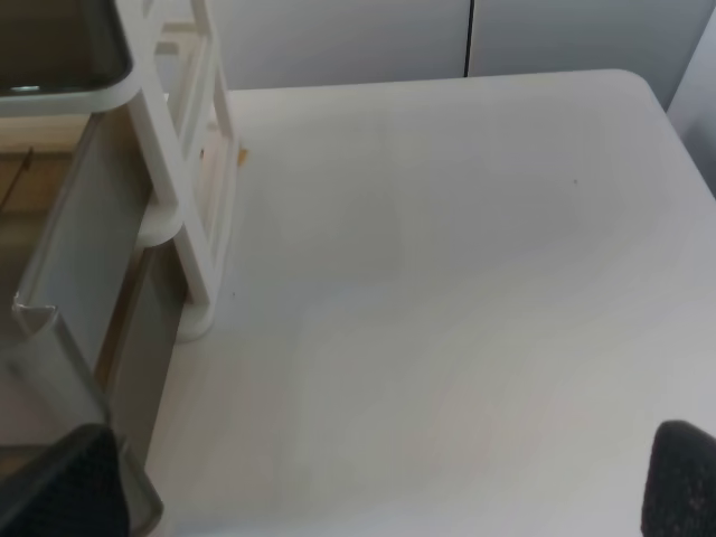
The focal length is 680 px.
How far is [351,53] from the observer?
28.34 inches

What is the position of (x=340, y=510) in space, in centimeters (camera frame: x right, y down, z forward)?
(-1.1, 13.3, 37.9)

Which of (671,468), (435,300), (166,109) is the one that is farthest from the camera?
(435,300)

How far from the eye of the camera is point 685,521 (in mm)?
108

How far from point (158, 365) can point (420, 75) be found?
18.18 inches

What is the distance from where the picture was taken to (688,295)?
0.472 meters

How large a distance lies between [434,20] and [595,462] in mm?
476

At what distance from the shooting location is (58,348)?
0.857 feet

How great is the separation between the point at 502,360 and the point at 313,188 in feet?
0.678

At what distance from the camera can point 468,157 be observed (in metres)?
0.567

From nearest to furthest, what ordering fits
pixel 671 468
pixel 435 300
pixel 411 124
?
pixel 671 468, pixel 435 300, pixel 411 124

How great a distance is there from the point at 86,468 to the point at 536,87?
0.593 m

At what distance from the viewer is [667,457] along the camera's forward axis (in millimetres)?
113

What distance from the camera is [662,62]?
0.739 m

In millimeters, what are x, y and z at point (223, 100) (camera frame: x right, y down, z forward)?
(-110, -136, 549)

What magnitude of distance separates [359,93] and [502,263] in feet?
0.752

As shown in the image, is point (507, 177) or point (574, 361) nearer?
point (574, 361)

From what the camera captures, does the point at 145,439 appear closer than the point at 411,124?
Yes

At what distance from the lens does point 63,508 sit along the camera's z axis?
0.313ft

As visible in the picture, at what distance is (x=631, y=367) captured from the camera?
0.435m

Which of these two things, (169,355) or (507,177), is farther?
(507,177)

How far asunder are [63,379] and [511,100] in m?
0.470

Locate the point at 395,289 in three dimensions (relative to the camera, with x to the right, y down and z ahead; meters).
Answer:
(0.025, 0.014, 0.478)
